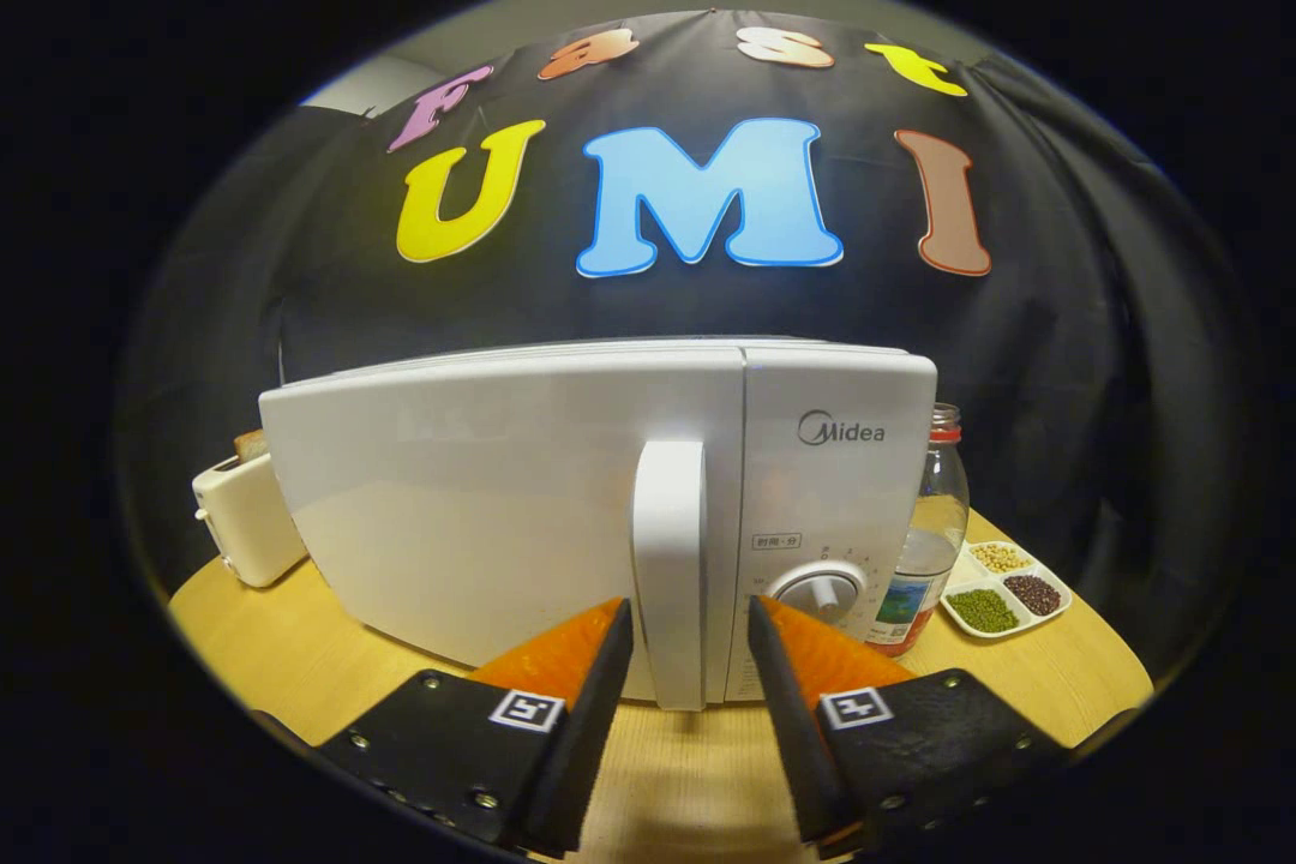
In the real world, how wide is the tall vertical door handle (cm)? 2.0 cm.
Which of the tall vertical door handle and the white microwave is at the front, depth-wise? The tall vertical door handle.
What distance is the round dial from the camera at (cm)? 14.0 cm.
